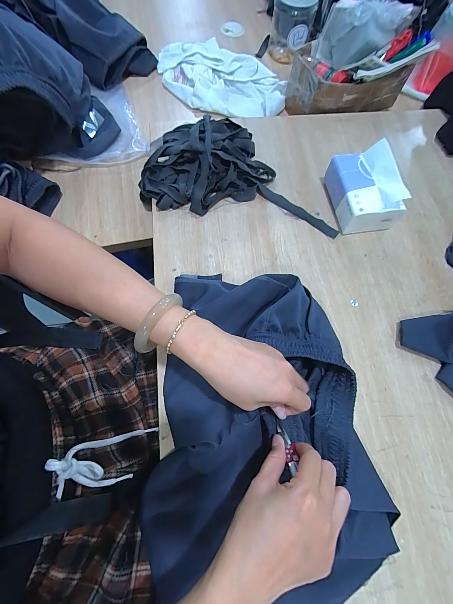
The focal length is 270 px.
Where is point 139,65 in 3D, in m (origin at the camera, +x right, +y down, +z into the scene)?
(-0.198, -0.539, 0.616)

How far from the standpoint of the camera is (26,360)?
338mm

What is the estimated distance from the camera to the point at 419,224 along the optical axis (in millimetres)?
468

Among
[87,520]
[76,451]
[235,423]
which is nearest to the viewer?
[87,520]

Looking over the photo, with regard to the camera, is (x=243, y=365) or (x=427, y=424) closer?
(x=243, y=365)

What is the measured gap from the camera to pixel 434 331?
0.390 m

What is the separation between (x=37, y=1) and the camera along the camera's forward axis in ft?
1.884

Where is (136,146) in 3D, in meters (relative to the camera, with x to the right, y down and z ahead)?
(-0.173, -0.301, 0.522)

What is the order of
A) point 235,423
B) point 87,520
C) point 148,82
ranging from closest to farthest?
point 87,520
point 235,423
point 148,82

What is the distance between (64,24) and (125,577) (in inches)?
38.55

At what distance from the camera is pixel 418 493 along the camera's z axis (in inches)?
12.98

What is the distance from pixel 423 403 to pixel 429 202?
0.353 metres

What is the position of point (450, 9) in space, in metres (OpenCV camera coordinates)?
(0.447, -0.583, 0.539)

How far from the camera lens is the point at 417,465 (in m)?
0.341

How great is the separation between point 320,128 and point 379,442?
1.835 ft

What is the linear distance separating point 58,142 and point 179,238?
319mm

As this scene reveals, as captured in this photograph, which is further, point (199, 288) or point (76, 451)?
point (199, 288)

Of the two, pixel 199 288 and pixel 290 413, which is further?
pixel 199 288

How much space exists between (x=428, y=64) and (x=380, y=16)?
0.668 feet

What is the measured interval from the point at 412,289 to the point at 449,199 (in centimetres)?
21.1

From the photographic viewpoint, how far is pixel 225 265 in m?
0.423

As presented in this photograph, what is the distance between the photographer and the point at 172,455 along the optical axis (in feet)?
1.073

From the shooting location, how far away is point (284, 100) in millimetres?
577
